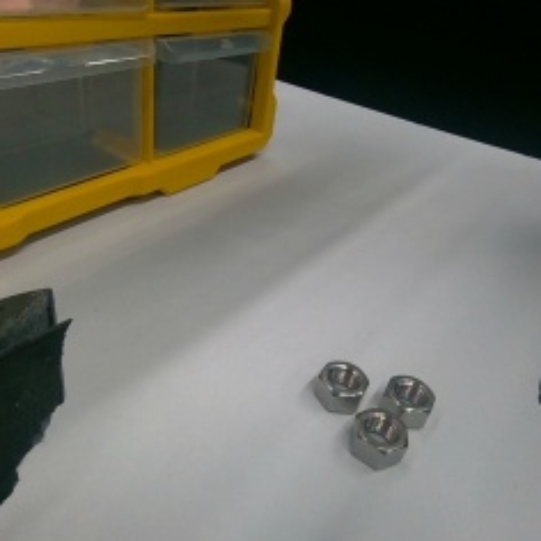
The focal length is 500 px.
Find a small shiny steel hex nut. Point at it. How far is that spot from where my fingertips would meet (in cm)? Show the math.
Where the fingertips would meet: at (299, 308), depth ≈ 11.4 cm
Small shiny steel hex nut: at (406, 397), depth ≈ 21.7 cm
Ahead = object depth - fingertip depth = 21.7 - 11.4 = 10.3 cm
Right of the fingertips ≈ 5.6 cm
Down from the fingertips ≈ 4.6 cm
Straight-line distance = √(ahead² + right² + down²) = √(10.3² + 5.6² + 4.6²) = 12.6 cm
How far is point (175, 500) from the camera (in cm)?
18.0
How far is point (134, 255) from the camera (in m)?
0.299
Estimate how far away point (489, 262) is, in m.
0.350
